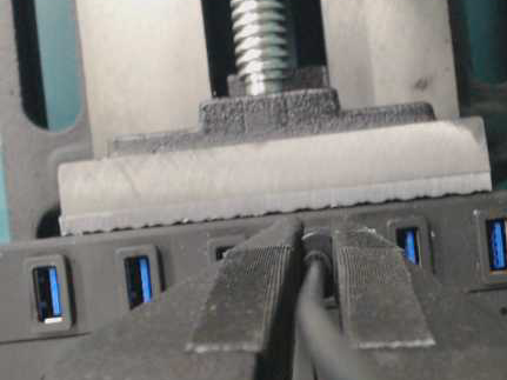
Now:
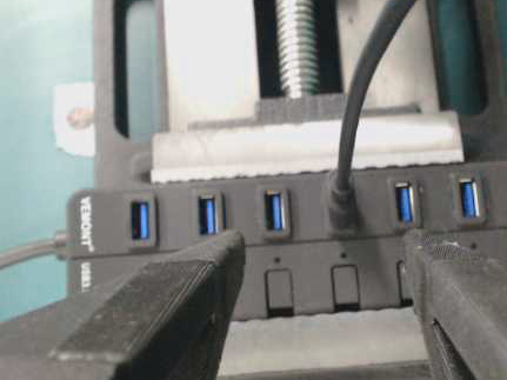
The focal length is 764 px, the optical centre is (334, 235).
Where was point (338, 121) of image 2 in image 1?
[316, 133]
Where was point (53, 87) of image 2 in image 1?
out of view
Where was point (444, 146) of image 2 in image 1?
[464, 168]
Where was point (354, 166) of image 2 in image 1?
[340, 201]
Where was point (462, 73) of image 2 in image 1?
[488, 13]
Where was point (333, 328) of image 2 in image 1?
out of view
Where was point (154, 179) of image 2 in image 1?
[65, 229]
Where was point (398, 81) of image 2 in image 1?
[400, 49]
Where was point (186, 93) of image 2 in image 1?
[108, 77]
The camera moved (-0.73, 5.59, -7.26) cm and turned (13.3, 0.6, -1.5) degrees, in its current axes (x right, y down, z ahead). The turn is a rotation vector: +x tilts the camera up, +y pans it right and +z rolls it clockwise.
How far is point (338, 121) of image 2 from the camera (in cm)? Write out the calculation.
Match in image 1: (316, 133)
Lens distortion: small
With the camera's turn undone = (316, 133) rotated by (-13.3, -0.6, 1.5) degrees = (308, 311)
Parallax in y = 311 − 121 = 190 px
Pixels from centre = 311 − 235 = 76 px
Depth = (focal length × move down − pixels from centre × move ahead) / parallax = (764 × 5.59 − 76 × (-7.26)) / 190 = (4270.76 − (-551.76)) / 190 = 4822.52 / 190 = 25.4 cm
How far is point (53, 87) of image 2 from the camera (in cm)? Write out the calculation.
Match in image 1: out of view, so can't triangulate
Depth ≈ 31.0 cm
